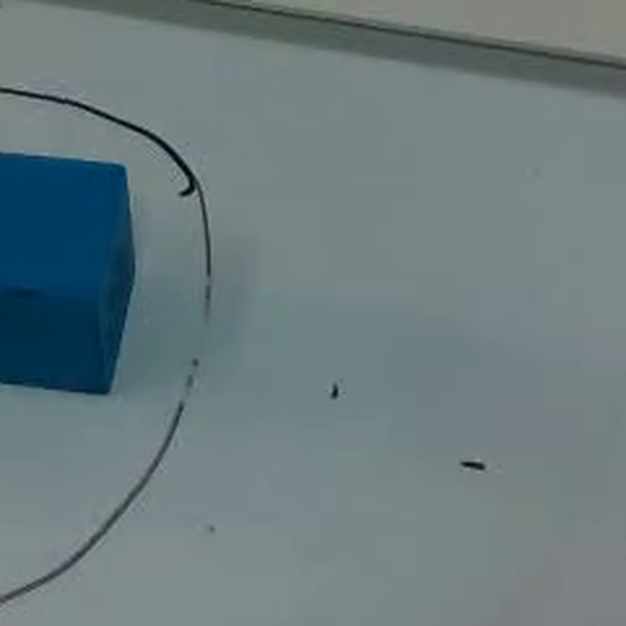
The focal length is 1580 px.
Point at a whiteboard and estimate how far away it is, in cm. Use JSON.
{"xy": [476, 466], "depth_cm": 44.7}
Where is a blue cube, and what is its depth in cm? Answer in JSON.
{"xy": [32, 253], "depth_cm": 43.5}
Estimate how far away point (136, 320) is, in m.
0.485
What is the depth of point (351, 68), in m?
0.545
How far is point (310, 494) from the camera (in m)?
0.445
